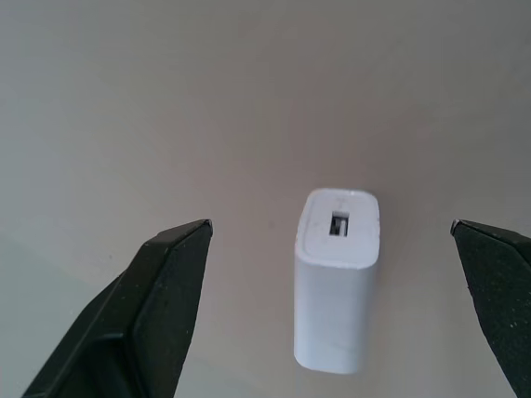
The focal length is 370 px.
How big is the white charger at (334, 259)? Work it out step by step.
Real size ≈ 6.0 cm
Endpoints: (319, 370), (345, 190)
Size in pixels = sqrt((345 - 319)^2 + (370 - 190)^2) = 182 px
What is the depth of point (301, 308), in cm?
11.0
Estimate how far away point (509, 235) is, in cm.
8.2
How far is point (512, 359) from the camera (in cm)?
7.6
